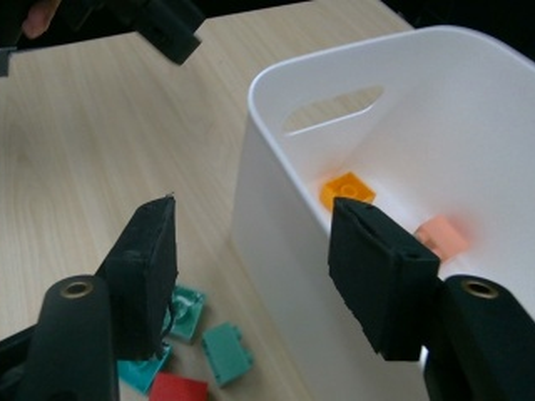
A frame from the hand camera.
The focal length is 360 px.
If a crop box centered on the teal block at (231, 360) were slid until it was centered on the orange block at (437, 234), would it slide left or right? right
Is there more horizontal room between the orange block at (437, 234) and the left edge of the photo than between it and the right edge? yes
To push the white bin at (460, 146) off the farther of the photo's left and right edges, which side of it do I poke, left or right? right
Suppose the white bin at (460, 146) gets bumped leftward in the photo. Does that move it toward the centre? yes
